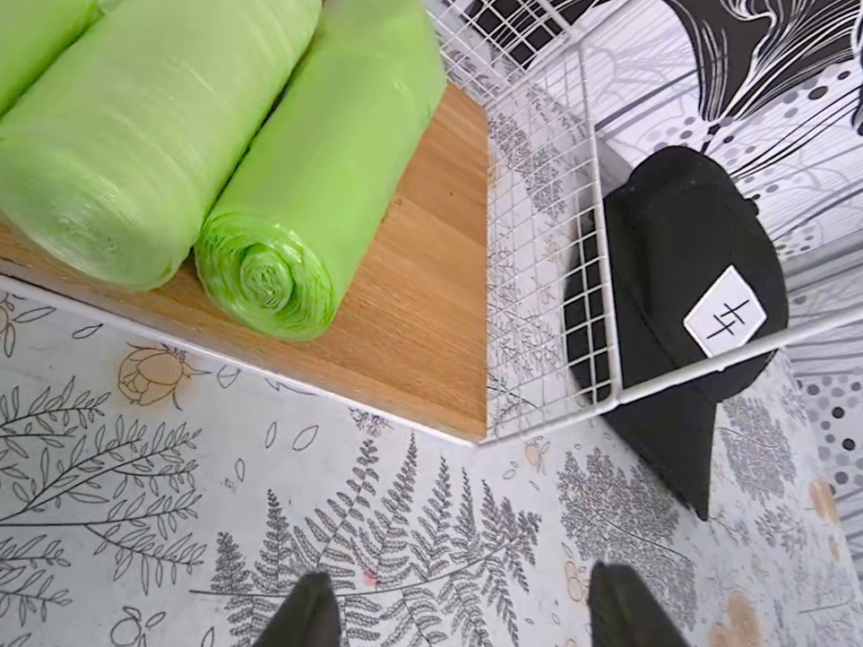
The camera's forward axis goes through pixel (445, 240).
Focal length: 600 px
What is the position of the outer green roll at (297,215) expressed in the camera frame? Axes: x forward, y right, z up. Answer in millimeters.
176, -47, 10

